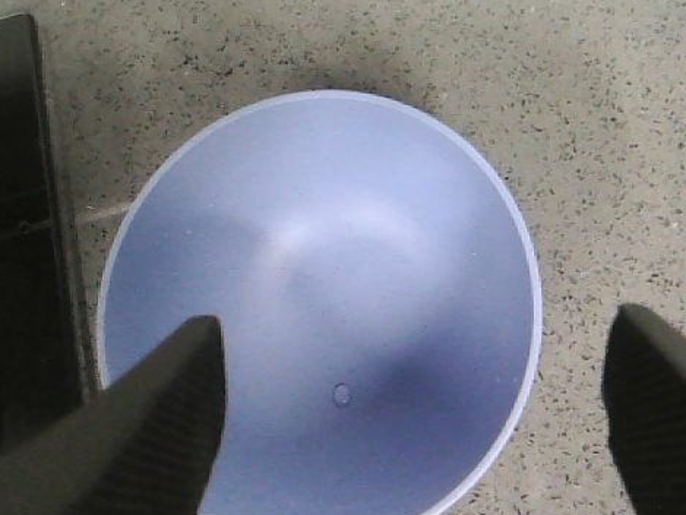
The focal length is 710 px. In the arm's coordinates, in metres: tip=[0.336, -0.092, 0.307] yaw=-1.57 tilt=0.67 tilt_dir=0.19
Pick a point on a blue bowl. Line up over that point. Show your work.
Blue bowl: at (354, 247)
Where the gripper would land: (486, 373)
Error right in the image ≈ -0.055 m
Error up in the image ≈ 0.054 m
Image right, in the arm's axes = (cos(yaw), sin(yaw)) = (cos(-1.57), sin(-1.57)) = (0.001, -1.000)
Image up, in the arm's axes = (-sin(yaw), cos(yaw)) = (1.000, 0.001)
Move = error right × image right + error up × image up = -0.055 × (0.001, -1.000) + 0.054 × (1.000, 0.001) = (0.054, 0.055) m
New position = tip + move = (0.336, -0.092) + (0.054, 0.055) = (0.390, -0.037) m
Length of the move = √(0.054² + 0.055²) = 0.077 m
Lined up before moving (within 0.02 m)? 0.077 ≥ 0.02, so no
